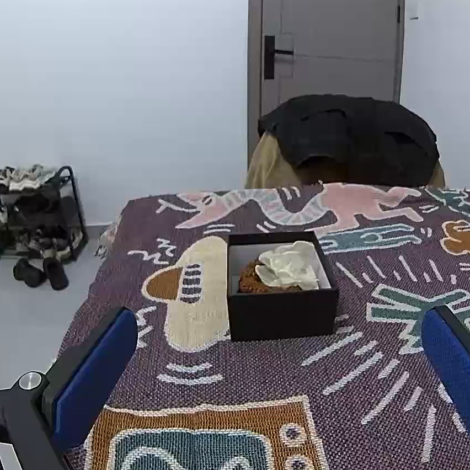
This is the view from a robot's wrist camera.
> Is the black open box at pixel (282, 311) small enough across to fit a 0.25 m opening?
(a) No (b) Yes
(b) Yes
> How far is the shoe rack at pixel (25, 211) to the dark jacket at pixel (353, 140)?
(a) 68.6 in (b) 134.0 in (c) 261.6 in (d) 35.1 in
(a) 68.6 in
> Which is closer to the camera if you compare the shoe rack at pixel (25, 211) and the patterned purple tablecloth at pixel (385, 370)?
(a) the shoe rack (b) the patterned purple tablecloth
(b) the patterned purple tablecloth
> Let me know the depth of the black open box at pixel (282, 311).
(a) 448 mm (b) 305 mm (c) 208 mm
(b) 305 mm
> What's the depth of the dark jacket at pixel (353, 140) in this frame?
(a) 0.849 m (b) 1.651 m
(a) 0.849 m
